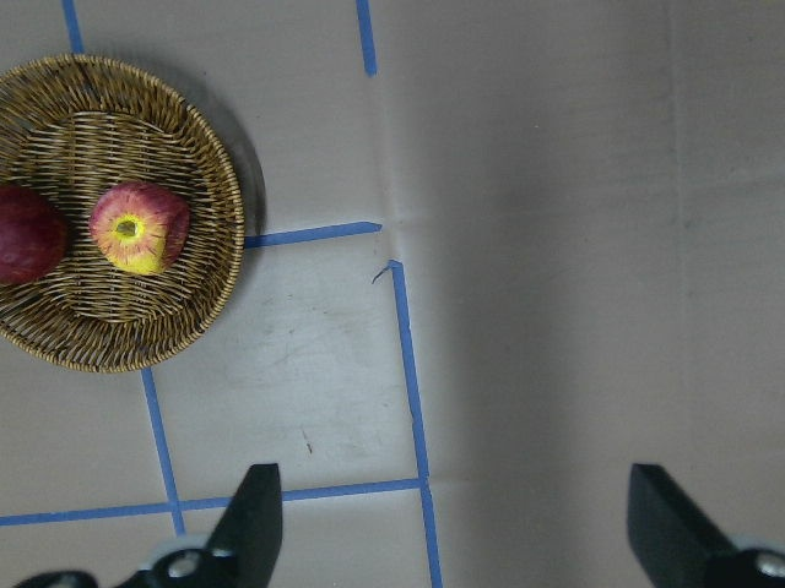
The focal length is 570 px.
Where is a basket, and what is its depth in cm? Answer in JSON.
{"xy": [88, 123], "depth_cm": 47.5}
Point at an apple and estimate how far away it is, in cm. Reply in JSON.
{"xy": [140, 219], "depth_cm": 42.1}
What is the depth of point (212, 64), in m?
0.46
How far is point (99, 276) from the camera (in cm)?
49.8
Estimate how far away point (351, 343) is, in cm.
50.7
